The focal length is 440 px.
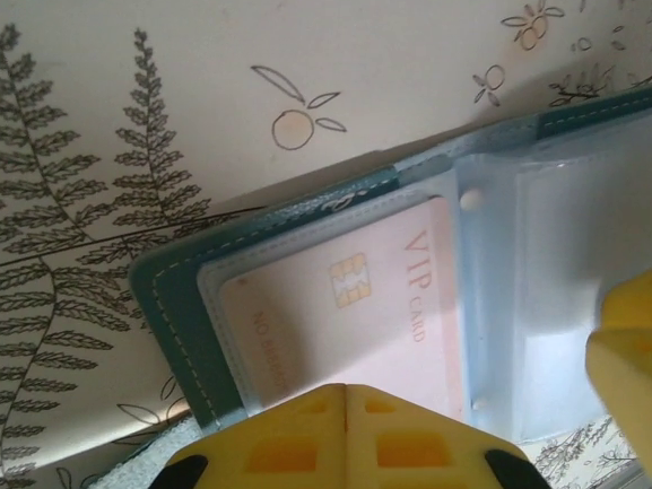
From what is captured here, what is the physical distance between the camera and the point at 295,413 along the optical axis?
0.076 metres

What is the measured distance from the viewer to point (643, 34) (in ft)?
0.392

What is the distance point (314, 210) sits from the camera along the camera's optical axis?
3.64 inches

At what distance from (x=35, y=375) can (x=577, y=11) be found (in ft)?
0.477

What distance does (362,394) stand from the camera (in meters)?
0.083

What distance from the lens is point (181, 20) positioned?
72 millimetres

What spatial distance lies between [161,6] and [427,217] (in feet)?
0.218

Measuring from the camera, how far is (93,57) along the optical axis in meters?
0.069

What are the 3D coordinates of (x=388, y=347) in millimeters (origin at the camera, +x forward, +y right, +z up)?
(108, 15, -25)

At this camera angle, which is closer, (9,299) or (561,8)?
(9,299)

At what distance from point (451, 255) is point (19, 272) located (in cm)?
8.9

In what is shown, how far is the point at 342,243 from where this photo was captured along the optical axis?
0.310 ft

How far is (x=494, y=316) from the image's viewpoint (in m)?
0.115

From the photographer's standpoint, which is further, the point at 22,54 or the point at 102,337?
the point at 102,337

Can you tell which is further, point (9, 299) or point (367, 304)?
point (367, 304)

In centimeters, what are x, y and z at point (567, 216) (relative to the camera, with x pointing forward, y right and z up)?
(10.1, 5.7, 0.7)

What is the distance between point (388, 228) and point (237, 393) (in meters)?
0.049

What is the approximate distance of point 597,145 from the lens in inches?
3.91

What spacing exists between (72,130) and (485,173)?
83mm

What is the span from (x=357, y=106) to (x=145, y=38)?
4.1 cm

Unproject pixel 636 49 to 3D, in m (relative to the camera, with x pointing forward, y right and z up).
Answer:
(0.121, 0.088, 0.055)
